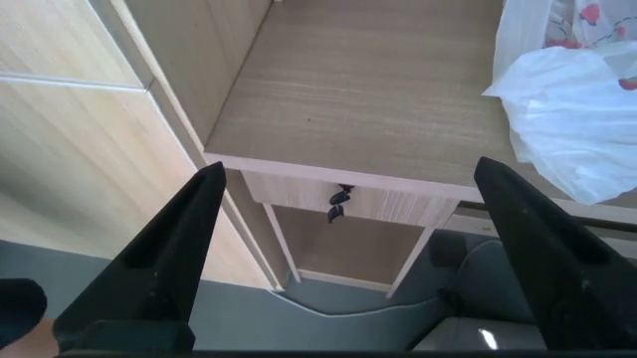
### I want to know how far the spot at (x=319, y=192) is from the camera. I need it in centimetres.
42.1 centimetres, roughly.

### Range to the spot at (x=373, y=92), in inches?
Maybe 16.0 inches.

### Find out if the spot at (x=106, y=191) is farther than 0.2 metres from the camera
yes

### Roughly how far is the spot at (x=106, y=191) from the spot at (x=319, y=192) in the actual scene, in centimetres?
Approximately 32.0 centimetres.

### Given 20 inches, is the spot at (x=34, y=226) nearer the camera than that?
no

